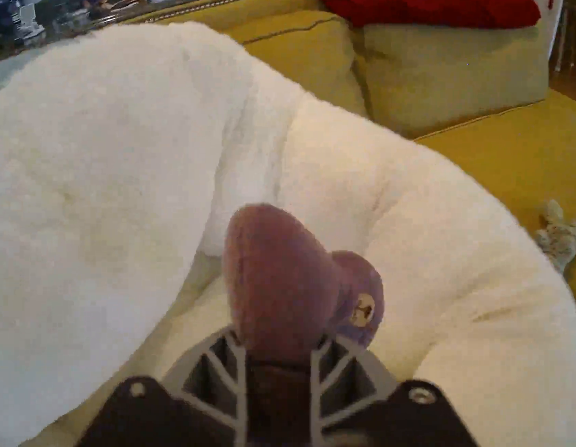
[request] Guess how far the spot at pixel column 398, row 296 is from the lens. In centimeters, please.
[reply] 23.8
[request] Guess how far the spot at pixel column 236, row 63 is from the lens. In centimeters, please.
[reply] 26.9
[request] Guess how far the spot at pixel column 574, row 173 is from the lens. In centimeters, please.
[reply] 54.7
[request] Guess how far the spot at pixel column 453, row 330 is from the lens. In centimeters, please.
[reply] 20.1
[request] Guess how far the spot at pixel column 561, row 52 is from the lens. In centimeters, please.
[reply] 251.4
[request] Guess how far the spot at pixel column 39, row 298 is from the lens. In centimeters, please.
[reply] 14.0
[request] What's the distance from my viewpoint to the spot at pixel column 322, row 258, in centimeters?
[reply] 9.9
